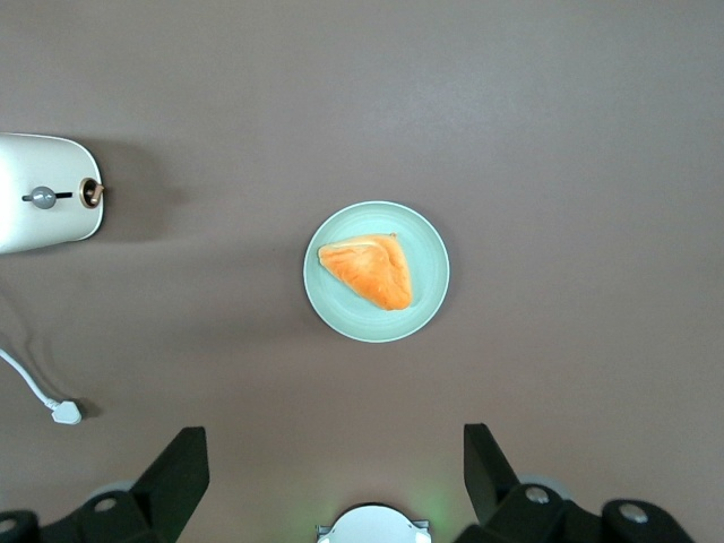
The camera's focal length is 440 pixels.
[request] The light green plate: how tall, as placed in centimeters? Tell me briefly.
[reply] I'd say 2.0cm.
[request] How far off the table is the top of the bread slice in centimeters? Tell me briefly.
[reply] Its top is 4.6cm up.
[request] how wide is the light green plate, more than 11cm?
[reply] Yes
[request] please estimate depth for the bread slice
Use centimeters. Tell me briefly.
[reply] I'd say 57.1cm.
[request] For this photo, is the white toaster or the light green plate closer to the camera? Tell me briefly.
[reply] The white toaster is the nearer one.
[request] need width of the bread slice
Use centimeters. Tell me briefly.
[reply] I'd say 9.6cm.
